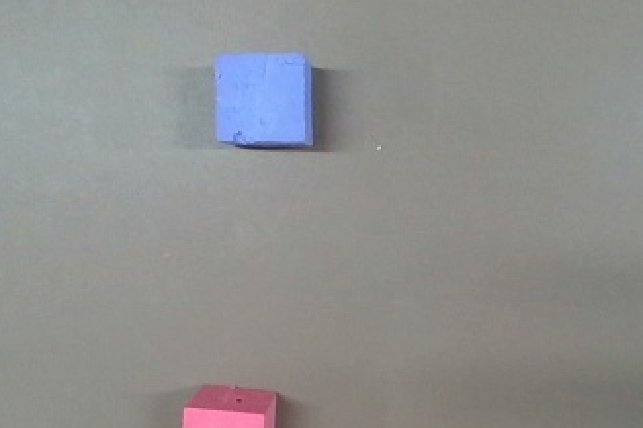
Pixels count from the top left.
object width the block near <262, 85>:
0.07 m
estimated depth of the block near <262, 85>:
0.51 m
